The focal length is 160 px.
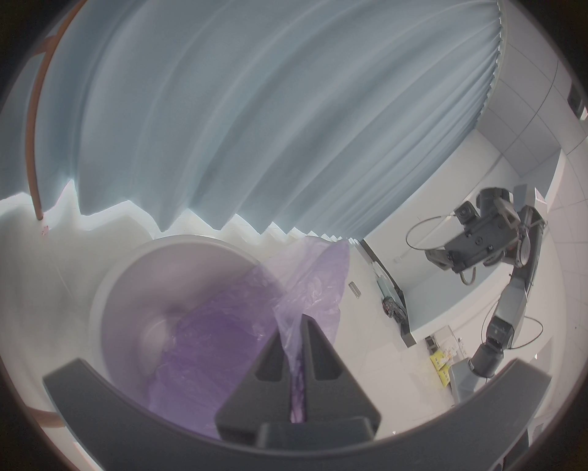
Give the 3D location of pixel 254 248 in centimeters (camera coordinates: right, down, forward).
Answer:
(-15.1, 4.8, 59.7)

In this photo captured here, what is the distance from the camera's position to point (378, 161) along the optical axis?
0.70 metres

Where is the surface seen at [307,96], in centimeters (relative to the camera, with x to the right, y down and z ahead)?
(2.9, -30.3, 27.6)

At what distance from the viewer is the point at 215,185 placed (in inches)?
14.96

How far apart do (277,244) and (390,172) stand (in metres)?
0.85

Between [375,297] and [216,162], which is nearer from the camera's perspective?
[216,162]

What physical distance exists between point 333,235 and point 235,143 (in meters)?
1.17

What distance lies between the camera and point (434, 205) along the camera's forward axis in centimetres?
173.9

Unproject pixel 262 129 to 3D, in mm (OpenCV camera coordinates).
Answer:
(-71, -240, 314)

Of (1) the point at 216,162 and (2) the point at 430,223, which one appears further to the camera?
(2) the point at 430,223

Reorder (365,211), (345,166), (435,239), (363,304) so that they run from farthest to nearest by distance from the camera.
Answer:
1. (435,239)
2. (365,211)
3. (363,304)
4. (345,166)

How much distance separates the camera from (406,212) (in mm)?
1975

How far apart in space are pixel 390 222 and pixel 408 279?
0.89m

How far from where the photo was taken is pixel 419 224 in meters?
1.89

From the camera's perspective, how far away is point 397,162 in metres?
0.81

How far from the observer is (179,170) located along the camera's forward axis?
10.19 inches

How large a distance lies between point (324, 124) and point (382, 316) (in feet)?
4.46

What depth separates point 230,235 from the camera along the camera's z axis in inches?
22.27

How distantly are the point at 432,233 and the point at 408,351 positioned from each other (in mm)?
1597

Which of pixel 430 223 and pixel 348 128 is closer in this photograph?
pixel 348 128

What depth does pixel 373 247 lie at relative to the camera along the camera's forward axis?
2.28 meters

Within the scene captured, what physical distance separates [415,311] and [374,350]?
3.414ft

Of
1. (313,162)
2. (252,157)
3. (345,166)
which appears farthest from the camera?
(345,166)
